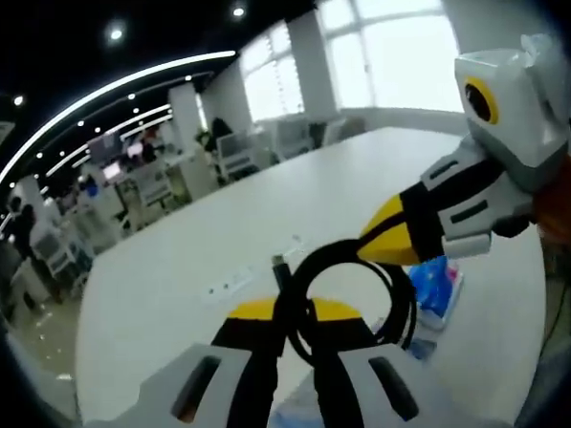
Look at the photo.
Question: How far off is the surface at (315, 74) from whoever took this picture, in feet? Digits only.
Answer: 7.9

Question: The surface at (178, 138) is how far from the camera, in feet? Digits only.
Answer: 15.6

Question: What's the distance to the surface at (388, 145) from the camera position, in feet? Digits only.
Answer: 3.4

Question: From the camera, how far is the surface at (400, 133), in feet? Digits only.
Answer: 4.4

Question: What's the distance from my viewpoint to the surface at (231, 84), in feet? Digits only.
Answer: 13.4

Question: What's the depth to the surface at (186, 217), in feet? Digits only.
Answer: 2.5

